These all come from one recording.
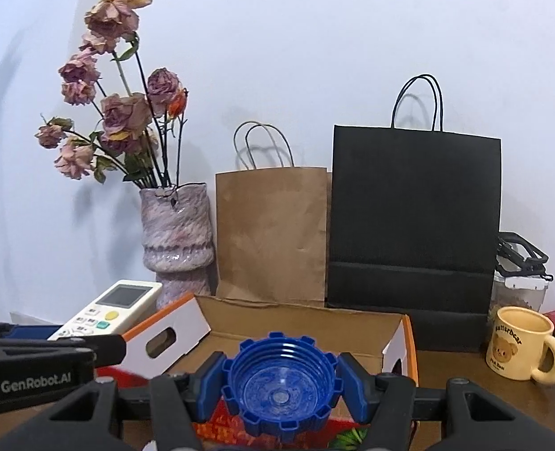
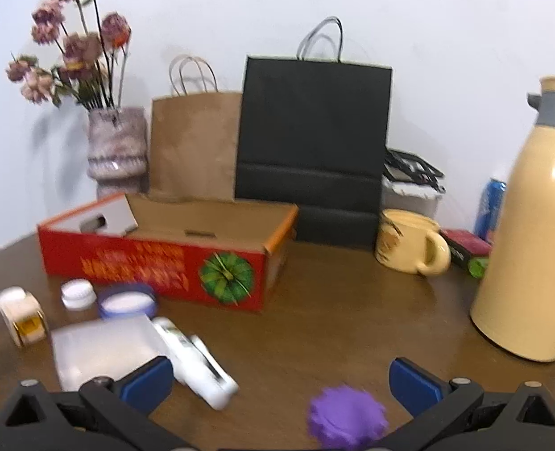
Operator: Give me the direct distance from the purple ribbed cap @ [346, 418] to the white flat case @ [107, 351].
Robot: Roughly 0.169 meters
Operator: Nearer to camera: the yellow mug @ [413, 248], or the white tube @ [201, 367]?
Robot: The white tube
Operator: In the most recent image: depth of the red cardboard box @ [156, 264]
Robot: Roughly 0.344 meters
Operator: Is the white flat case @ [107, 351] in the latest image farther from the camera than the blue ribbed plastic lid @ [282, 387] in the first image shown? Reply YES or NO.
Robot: YES
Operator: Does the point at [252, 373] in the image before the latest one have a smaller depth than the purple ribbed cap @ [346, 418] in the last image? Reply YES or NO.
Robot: YES
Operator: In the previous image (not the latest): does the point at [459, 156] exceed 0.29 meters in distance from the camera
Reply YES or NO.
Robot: YES
